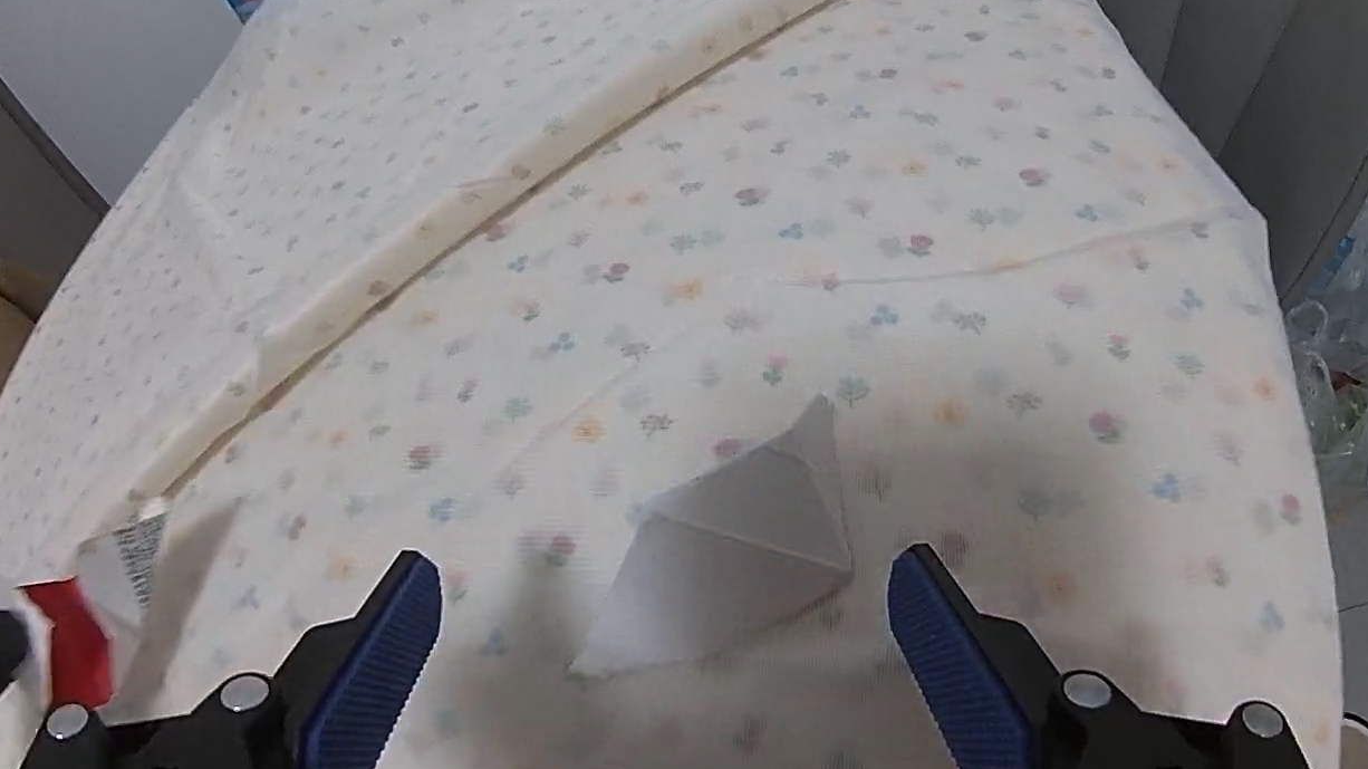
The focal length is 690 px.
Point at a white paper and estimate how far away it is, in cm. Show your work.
Pixel: (731, 553)
Opposite edges: (585, 646), (839, 486)
Apparent span = sqrt((839 - 585)**2 + (646 - 486)**2) = 300 px
Real span ~ 6.7 cm
Distance = focal length * real span / apparent span = 690 * 6.7 / 300 = 15.4 cm
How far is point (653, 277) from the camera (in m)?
0.200
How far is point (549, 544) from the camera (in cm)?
16.1
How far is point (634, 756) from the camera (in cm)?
12.7
